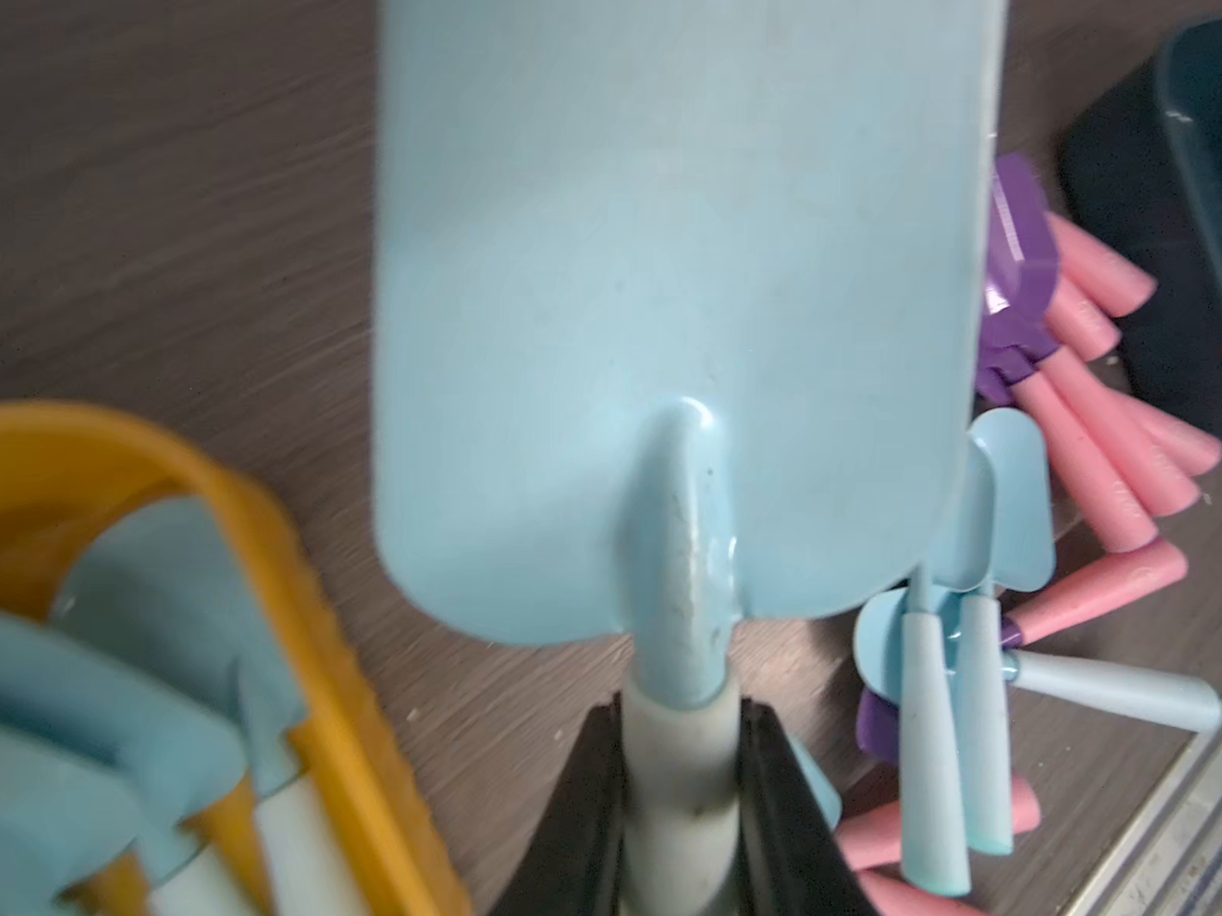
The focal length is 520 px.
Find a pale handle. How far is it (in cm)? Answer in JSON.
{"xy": [1154, 696], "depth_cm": 25.9}
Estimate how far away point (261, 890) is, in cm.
17.8
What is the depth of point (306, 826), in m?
0.179
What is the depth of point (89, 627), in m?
0.167
